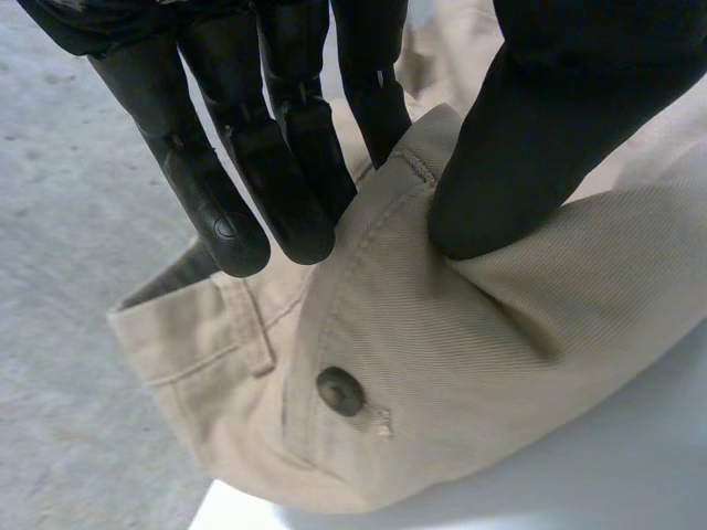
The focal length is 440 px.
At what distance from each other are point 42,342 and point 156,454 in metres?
0.16

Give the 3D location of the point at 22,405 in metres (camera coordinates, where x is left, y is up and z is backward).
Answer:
(0.312, -0.129, -0.403)

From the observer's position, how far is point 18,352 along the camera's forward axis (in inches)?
16.29

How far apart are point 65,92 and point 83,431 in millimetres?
390

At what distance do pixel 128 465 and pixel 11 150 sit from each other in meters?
0.36

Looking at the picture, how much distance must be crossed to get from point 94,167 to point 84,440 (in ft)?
0.98

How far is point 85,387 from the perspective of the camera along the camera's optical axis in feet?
1.41

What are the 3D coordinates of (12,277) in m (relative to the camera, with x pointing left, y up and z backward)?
(0.343, -0.009, -0.431)

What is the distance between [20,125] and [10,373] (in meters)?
0.27

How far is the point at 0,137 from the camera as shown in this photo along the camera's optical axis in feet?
1.53

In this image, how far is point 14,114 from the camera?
0.48m

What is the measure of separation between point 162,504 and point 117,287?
230 mm

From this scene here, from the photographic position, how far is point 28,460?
393mm

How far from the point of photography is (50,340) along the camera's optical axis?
42.9cm

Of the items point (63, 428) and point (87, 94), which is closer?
point (63, 428)

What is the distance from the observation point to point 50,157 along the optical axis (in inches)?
18.99

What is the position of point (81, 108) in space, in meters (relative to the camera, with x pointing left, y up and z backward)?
(0.328, 0.192, -0.515)

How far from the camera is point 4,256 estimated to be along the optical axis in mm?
433

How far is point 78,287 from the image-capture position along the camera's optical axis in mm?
455

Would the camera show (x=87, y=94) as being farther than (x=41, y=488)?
Yes
